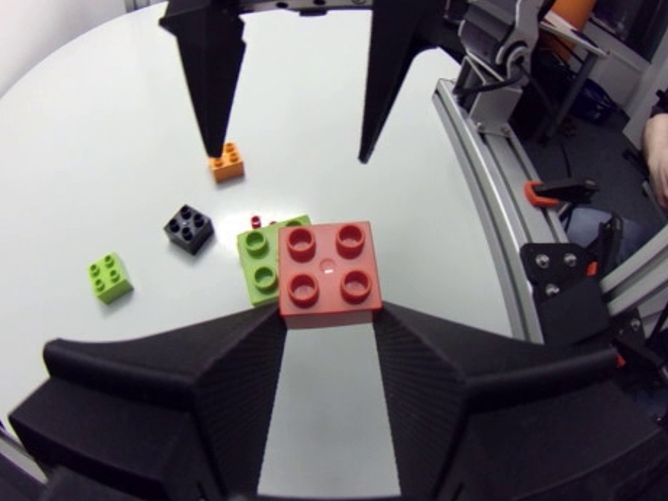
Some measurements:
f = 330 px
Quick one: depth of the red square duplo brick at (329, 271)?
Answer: approximately 4.4 inches
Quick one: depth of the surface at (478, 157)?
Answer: approximately 12.5 inches
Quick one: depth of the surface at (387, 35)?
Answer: approximately 4.3 inches
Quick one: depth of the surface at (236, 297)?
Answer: approximately 10.0 inches
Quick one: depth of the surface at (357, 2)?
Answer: approximately 5.0 inches
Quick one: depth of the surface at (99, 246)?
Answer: approximately 10.0 inches
